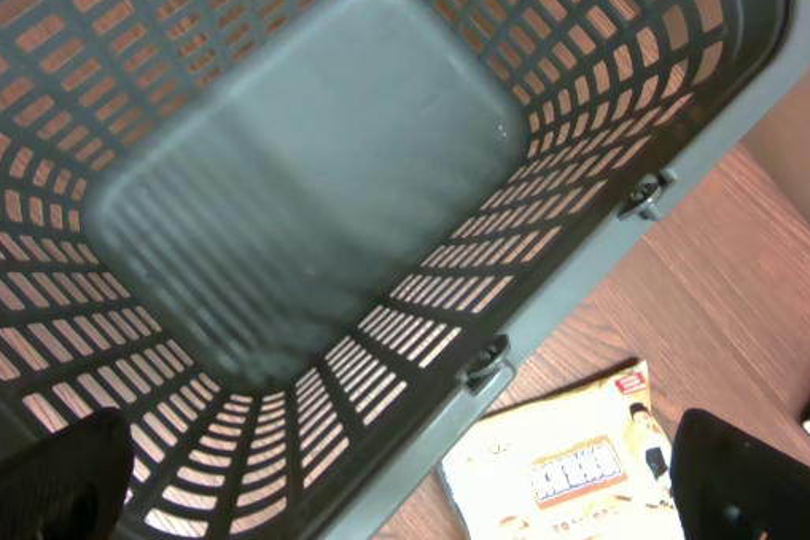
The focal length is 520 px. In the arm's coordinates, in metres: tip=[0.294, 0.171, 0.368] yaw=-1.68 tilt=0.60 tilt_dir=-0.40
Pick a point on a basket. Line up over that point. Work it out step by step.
Basket: at (269, 187)
Going straight down, the gripper lands at: (311, 340)
Offset right in the picture ~ -0.040 m
Offset up in the picture ~ 0.132 m
Picture right, in the arm's axes = (cos(yaw), sin(yaw)) = (cos(-1.68), sin(-1.68)) = (-0.109, -0.994)
Picture up, in the arm's axes = (-sin(yaw), cos(yaw)) = (0.994, -0.109)
Move = offset right * picture right + offset up * picture up = -0.040 * (-0.109, -0.994) + 0.132 * (0.994, -0.109) = (0.136, 0.025) m
Target = tip + move = (0.294, 0.171) + (0.136, 0.025) = (0.430, 0.196) m
Distance to move = sqrt(0.136**2 + 0.025**2) = 0.138 m
Lined up before the move (within 0.02 m)? 0.138 >= 0.02, so no
